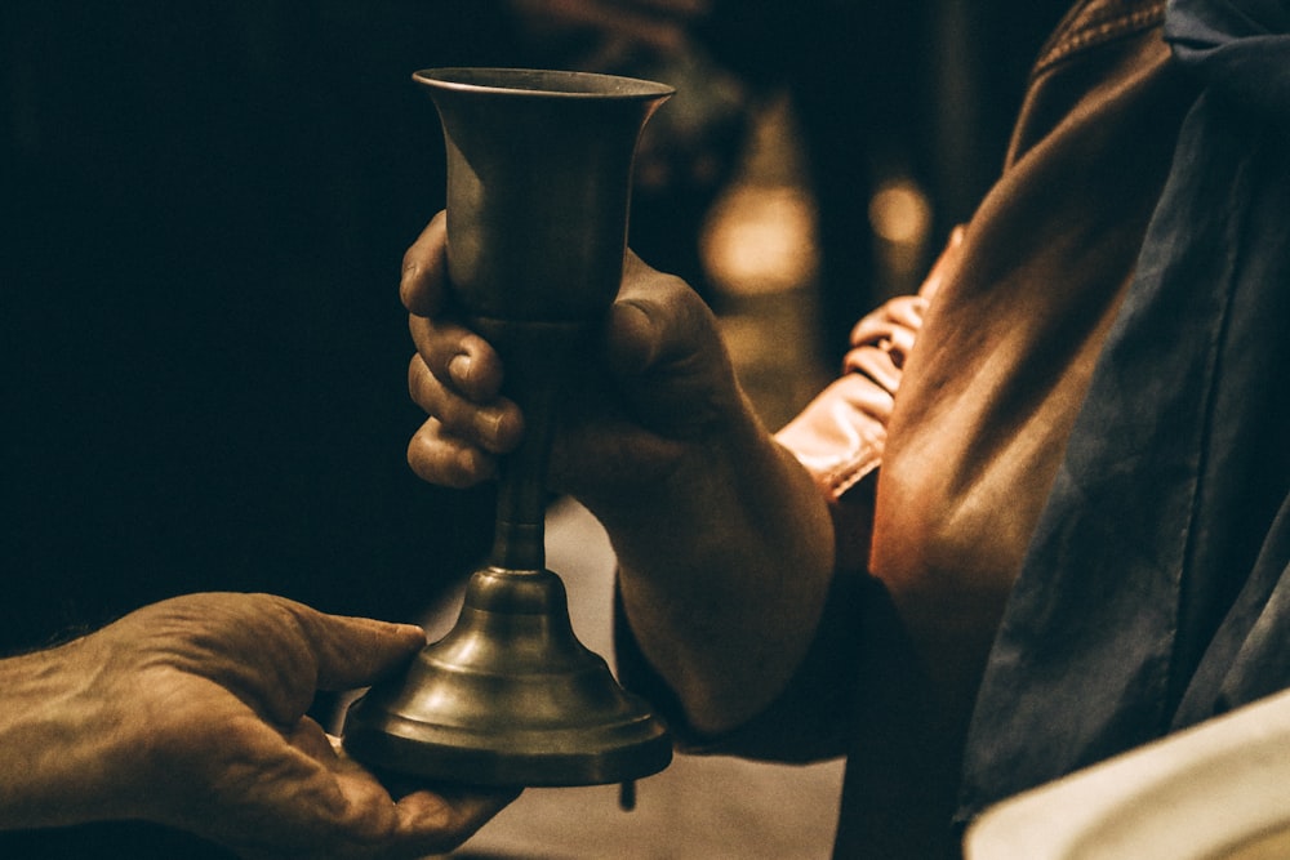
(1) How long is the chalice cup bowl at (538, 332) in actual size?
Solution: 225 mm
